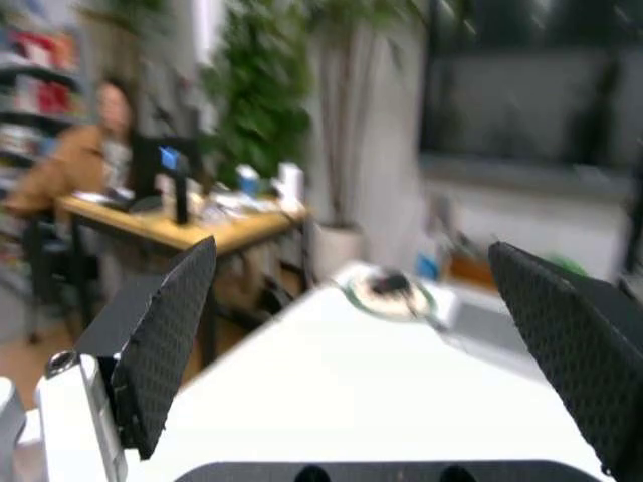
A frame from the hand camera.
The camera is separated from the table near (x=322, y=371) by 52 centimetres.
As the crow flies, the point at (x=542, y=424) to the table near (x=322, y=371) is 32 centimetres.
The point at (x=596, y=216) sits 198 centimetres from the camera.
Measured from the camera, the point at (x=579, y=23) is 183 centimetres away.
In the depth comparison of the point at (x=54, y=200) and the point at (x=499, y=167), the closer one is the point at (x=54, y=200).
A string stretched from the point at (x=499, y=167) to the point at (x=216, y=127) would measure 212 centimetres.
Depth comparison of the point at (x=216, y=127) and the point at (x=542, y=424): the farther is the point at (x=216, y=127).
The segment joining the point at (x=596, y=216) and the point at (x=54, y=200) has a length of 316 centimetres.
